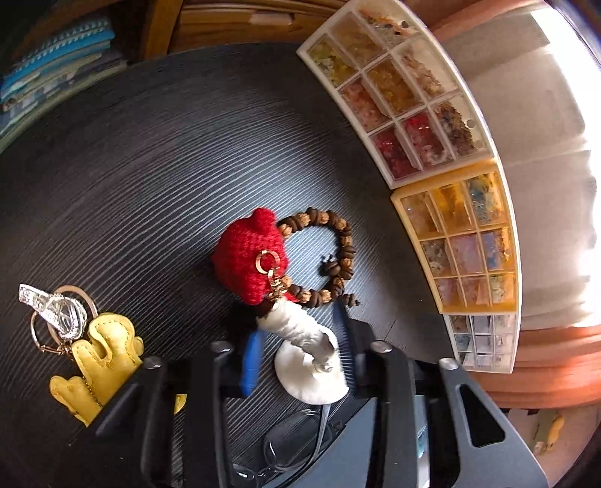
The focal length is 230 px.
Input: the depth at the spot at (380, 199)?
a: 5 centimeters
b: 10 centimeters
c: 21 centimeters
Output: c
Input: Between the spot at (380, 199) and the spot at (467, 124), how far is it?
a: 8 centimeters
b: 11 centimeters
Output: b
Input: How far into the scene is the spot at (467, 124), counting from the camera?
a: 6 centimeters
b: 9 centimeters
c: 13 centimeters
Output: c
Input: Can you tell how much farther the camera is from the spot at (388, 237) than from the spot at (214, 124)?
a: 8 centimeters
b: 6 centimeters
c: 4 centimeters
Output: a
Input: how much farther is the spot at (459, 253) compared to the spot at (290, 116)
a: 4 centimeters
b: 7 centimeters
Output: a
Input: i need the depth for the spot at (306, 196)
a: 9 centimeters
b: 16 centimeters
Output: b
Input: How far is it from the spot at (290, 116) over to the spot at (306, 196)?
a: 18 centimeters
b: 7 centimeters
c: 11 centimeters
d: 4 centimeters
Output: b
